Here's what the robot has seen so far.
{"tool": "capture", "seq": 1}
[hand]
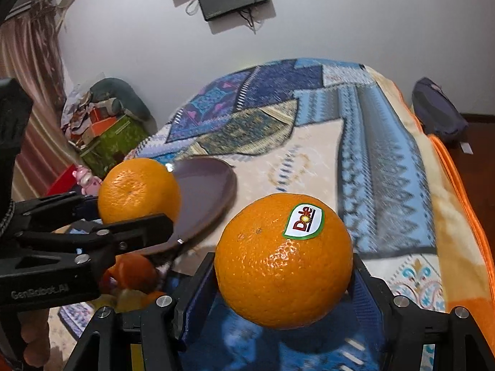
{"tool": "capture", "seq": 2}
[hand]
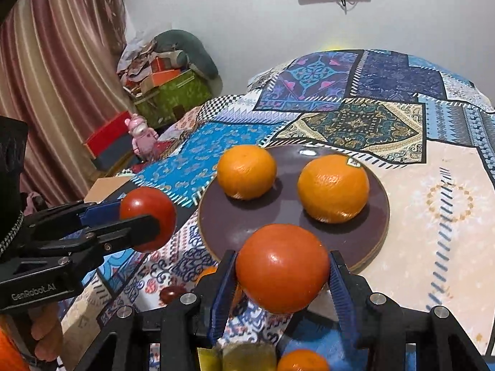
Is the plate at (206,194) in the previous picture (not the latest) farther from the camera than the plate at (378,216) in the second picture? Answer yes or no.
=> yes
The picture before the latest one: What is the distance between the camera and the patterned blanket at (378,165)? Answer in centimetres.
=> 19.7 cm
